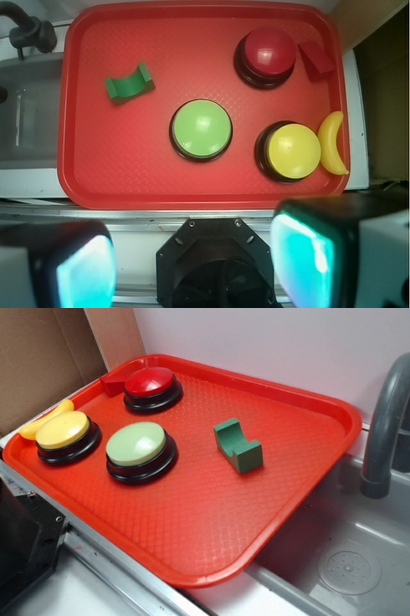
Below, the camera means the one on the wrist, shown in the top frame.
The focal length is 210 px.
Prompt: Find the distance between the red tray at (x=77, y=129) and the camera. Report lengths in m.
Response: 0.304

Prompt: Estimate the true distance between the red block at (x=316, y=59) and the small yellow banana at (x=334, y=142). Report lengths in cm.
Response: 12.2

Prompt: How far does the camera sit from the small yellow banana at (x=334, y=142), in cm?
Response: 28.2

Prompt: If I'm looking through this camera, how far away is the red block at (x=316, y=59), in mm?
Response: 294

